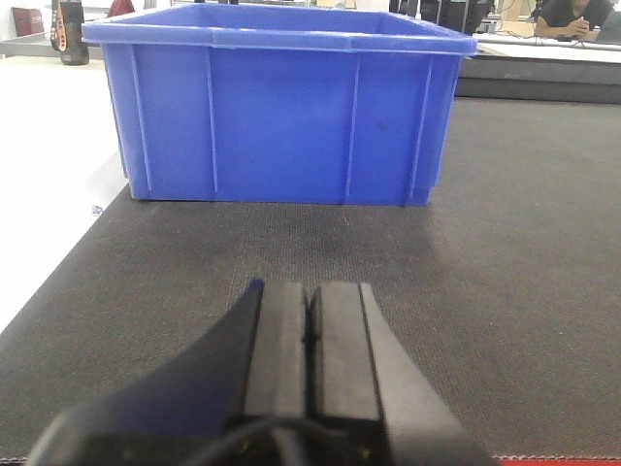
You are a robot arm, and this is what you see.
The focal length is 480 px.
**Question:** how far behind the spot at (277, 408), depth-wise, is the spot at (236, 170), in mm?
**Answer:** 412 millimetres.

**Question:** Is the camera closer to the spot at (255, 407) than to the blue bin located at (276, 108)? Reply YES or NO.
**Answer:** YES.

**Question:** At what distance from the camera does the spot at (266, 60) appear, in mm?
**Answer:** 429 millimetres.

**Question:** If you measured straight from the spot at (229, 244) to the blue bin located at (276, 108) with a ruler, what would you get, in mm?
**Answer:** 136 millimetres.

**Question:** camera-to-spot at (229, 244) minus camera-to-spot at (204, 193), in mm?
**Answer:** -71 millimetres.

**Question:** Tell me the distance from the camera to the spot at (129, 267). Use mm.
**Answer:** 387 millimetres.

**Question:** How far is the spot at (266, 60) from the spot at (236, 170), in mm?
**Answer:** 113 millimetres.

